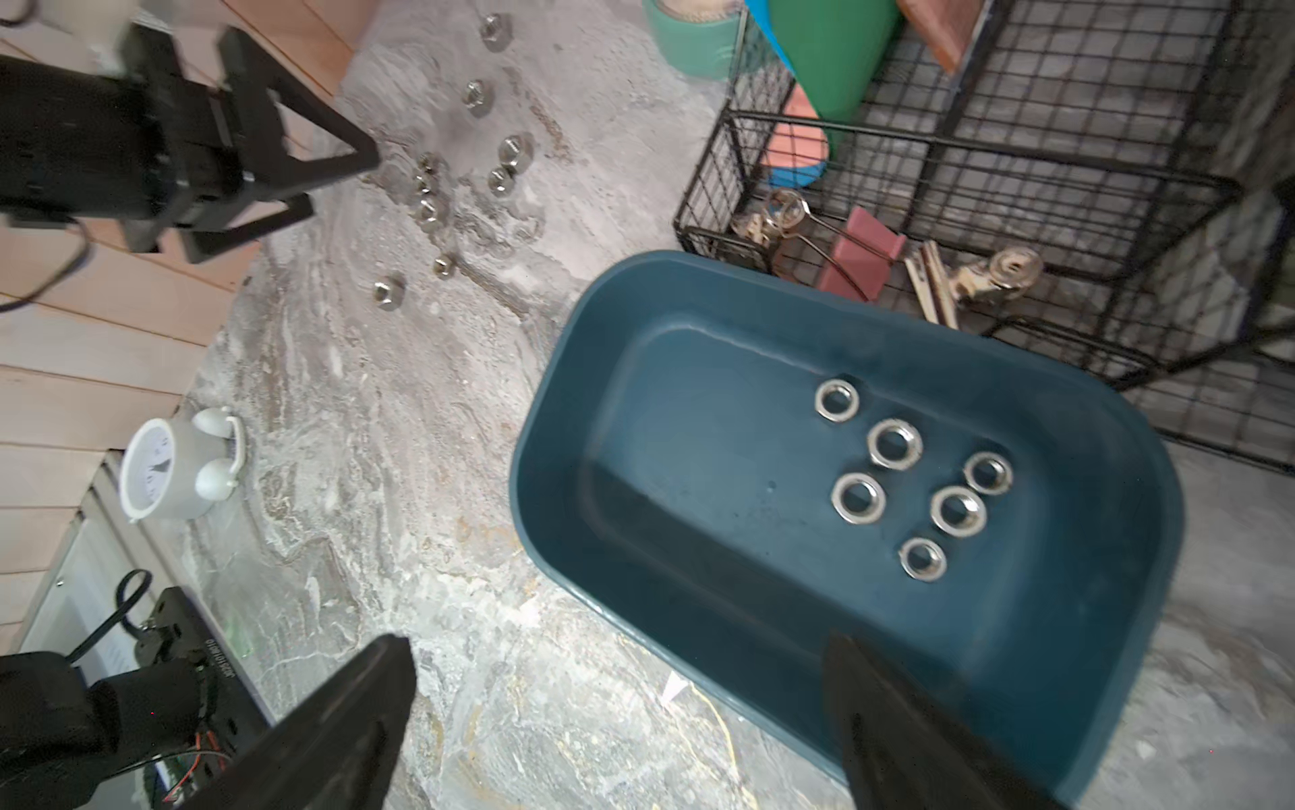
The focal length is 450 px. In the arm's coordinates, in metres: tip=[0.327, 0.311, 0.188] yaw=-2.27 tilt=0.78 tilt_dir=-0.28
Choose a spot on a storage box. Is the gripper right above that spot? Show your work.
Storage box: at (560, 420)
Where the gripper would land: (739, 570)
Error right in the picture ≈ -0.091 m
Error up in the picture ≈ 0.076 m
Picture right, in the arm's axes = (cos(yaw), sin(yaw)) = (cos(-2.27), sin(-2.27)) = (-0.644, -0.765)
Picture up, in the arm's axes = (-sin(yaw), cos(yaw)) = (0.765, -0.644)
Move = error right * picture right + error up * picture up = -0.091 * (-0.644, -0.765) + 0.076 * (0.765, -0.644) = (0.117, 0.021) m
Target = tip + move = (0.327, 0.311) + (0.117, 0.021) = (0.444, 0.332) m
Distance to move = sqrt(0.117^2 + 0.021^2) = 0.119 m
Lined up (within 0.02 m)? 0.119 >= 0.02, so no
